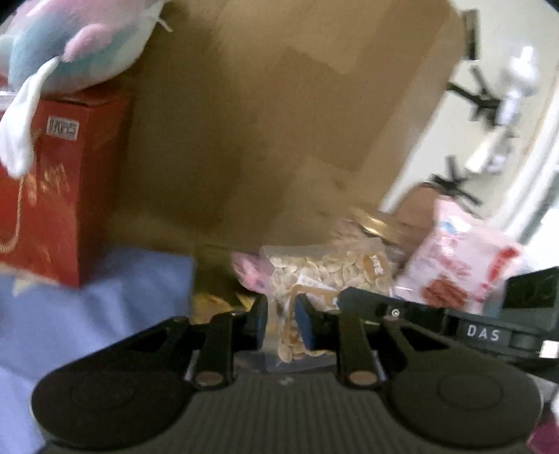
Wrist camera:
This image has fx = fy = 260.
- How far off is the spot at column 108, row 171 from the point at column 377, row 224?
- 341 mm
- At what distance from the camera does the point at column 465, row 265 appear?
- 394 mm
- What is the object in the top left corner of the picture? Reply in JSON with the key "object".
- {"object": "pastel fluffy plush toy"}
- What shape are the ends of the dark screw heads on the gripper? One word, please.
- Round
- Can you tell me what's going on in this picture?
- A black robotic gripper holds a clear plastic packet with pale contents, with a blue cloth, a red box and other blurry items behind it.
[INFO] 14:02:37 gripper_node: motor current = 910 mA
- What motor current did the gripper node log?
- The gripper node logged a motor current of 910 mA.
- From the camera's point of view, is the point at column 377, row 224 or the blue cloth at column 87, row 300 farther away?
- the point at column 377, row 224
